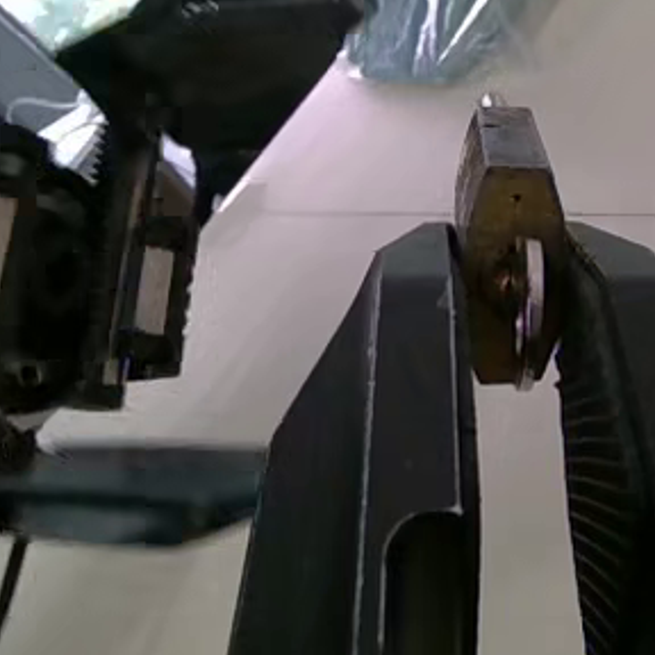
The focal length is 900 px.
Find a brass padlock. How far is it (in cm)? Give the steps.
Position in the image: (510, 217)
Edges: (459, 248), (567, 233)
Size in the image = sqrt((567 - 459)**2 + (248 - 233)**2) = 109 px
Real size ~ 1.1 cm
Distance = focal length * real size / size in the image = 900 * 1.1 / 109 = 9.1 cm
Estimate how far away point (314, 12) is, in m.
0.164
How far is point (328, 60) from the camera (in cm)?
17.0
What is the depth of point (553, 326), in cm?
8.8
